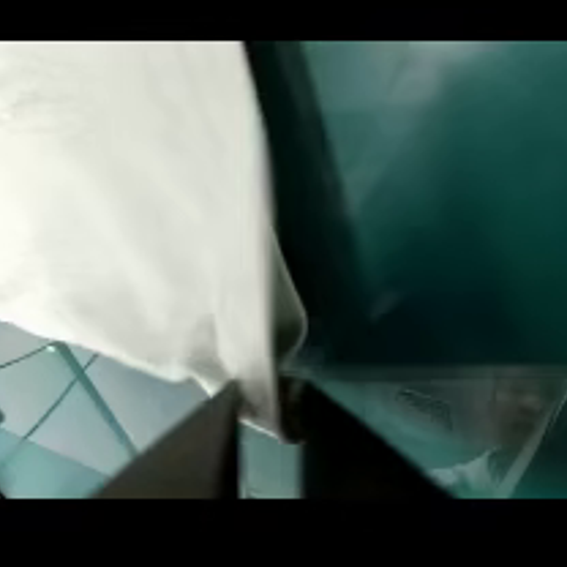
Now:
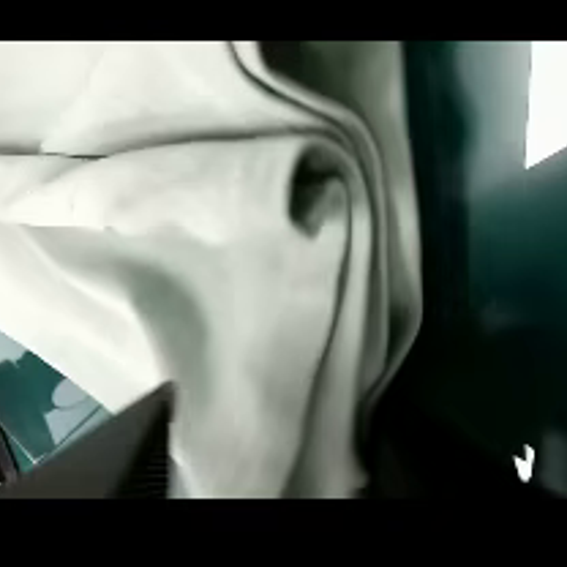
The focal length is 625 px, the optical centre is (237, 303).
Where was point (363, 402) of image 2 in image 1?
moved
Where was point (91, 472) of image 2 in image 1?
on the gripper
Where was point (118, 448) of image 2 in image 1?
on the gripper
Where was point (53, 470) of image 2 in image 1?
on the gripper
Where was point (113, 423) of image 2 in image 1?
on the gripper
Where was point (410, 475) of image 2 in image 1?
on the gripper
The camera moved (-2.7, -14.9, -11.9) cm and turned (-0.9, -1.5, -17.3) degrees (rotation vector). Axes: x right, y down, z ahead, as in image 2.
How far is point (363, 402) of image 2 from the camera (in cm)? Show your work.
Same point in image 1: it moved, so can't triangulate
Estimated depth ≈ 13.9 cm
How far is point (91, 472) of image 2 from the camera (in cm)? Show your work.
Same point in image 1: it moves with the camera, so can't triangulate
Estimated depth ≈ 11.4 cm
